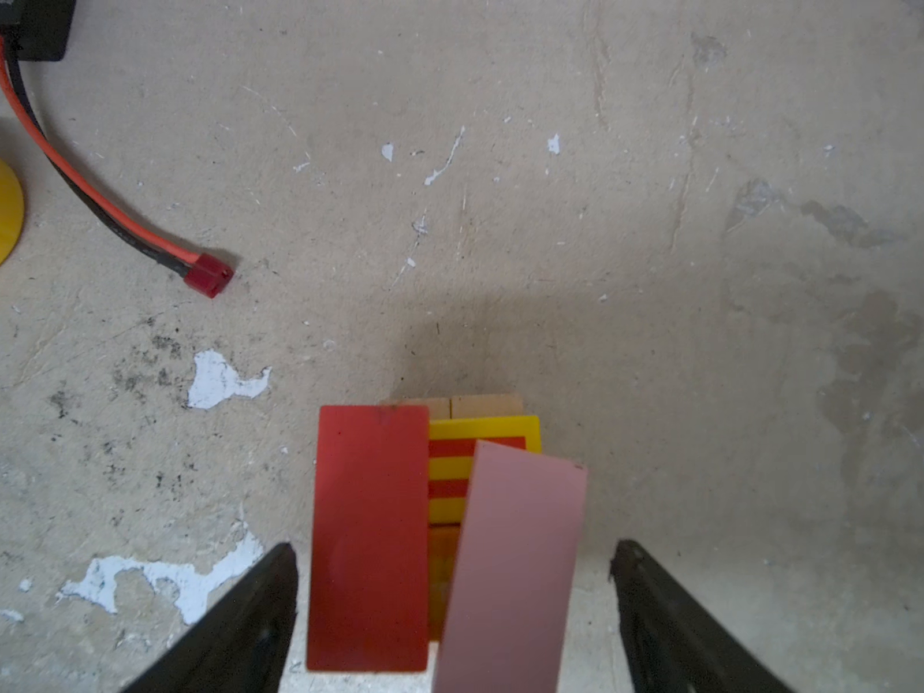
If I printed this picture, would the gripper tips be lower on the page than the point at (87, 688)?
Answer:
no
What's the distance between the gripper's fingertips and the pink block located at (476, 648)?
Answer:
approx. 0.7 in
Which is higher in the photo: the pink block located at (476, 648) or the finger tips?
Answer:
the finger tips
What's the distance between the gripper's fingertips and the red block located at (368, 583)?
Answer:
approx. 0.8 in
